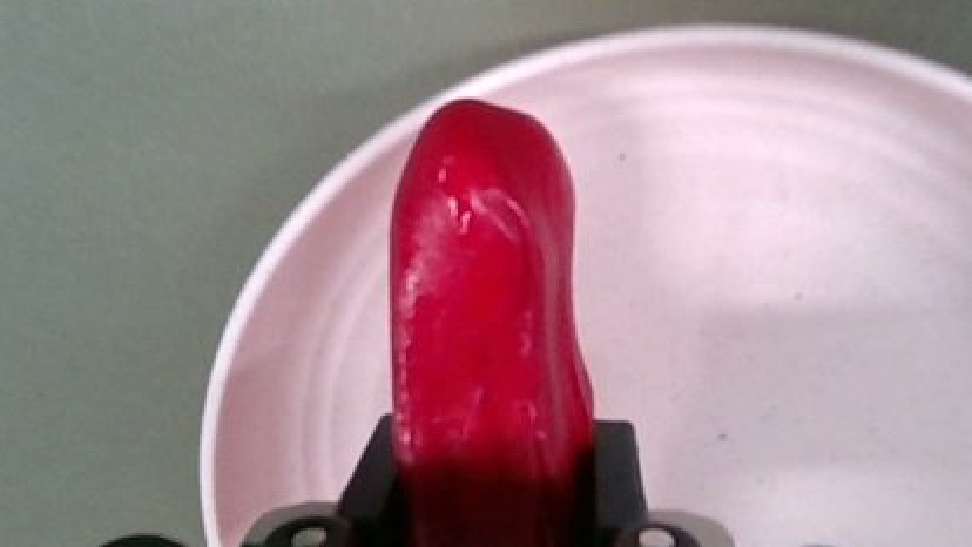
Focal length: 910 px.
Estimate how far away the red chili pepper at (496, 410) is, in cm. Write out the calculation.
Real size ≈ 2.9 cm
Opposite edges: (396, 406), (593, 415)
Apparent size = √((593 - 396)² + (415 - 406)²) = 197 px
Distance from the camera = focal length × real size / apparent size = 910 × 2.9 / 197 = 13.4 cm
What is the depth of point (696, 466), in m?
0.194
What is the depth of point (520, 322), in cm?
12.3
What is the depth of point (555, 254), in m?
0.129
